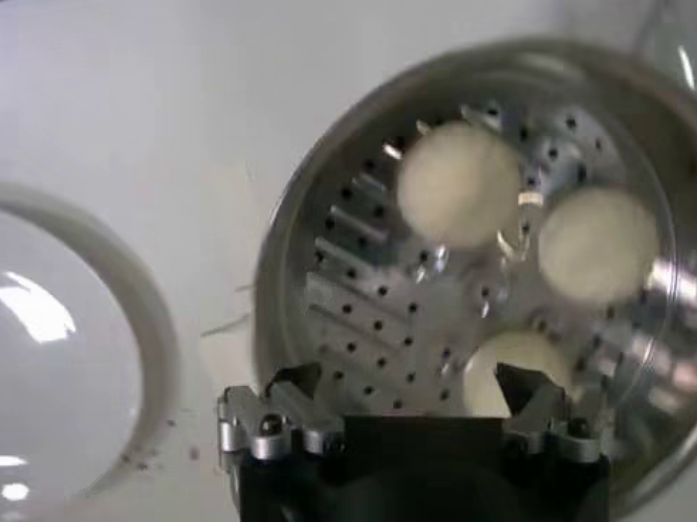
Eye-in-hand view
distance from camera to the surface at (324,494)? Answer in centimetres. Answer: The depth is 12.7 cm.
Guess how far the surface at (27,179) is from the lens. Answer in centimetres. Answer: That's 44.6 cm.
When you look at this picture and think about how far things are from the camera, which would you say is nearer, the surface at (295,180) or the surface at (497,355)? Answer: The surface at (295,180), it seems.
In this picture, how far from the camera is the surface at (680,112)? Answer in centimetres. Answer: Around 23.2 cm.
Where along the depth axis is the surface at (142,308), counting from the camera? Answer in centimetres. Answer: 47.4 cm from the camera.
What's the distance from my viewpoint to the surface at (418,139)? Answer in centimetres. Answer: About 29.7 cm from the camera.
